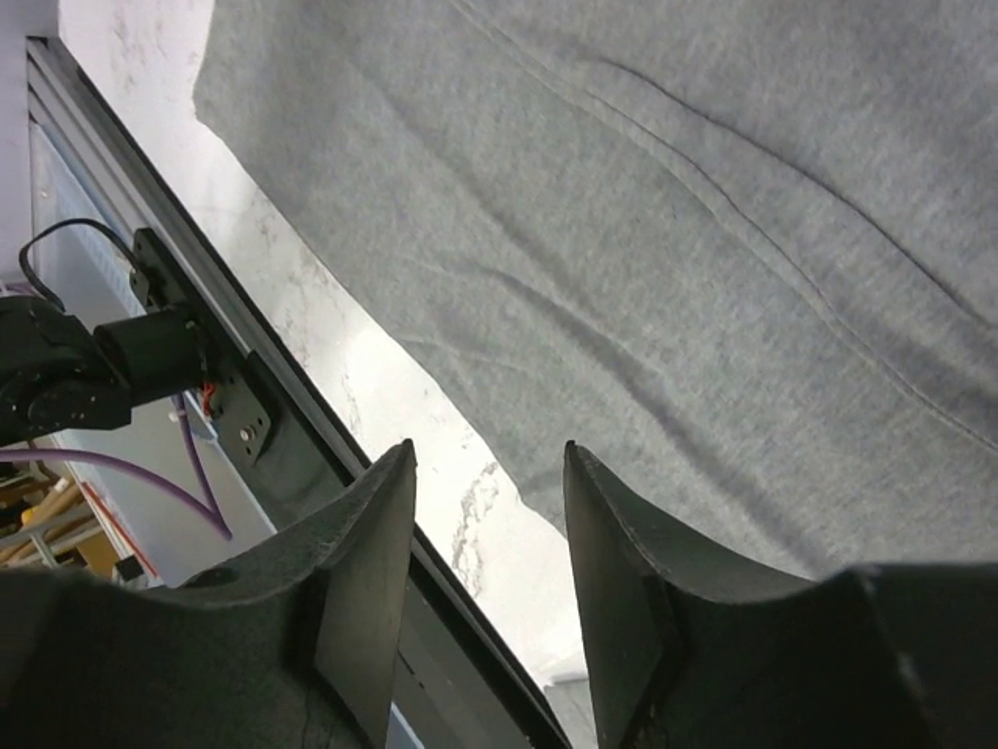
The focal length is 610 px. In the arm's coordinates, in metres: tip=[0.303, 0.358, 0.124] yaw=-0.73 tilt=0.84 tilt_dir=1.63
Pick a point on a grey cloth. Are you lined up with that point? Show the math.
Grey cloth: pixel (680, 237)
Where the gripper would land if lowered vertically: (666, 360)
Gap right in the image ~ 0.002 m
Gap up in the image ~ 0.046 m
Image right, in the arm's axes = (cos(yaw), sin(yaw)) = (cos(-0.73), sin(-0.73)) = (0.745, -0.667)
Image up, in the arm's axes = (-sin(yaw), cos(yaw)) = (0.667, 0.745)
Move = gap right * image right + gap up * image up = 0.002 * (0.745, -0.667) + 0.046 * (0.667, 0.745) = (0.032, 0.033) m
New position = tip + move = (0.303, 0.358) + (0.032, 0.033) = (0.335, 0.391) m
Distance to move = sqrt(0.032**2 + 0.033**2) = 0.046 m
Lined up (within 0.02 m)? 0.046 >= 0.02, so no
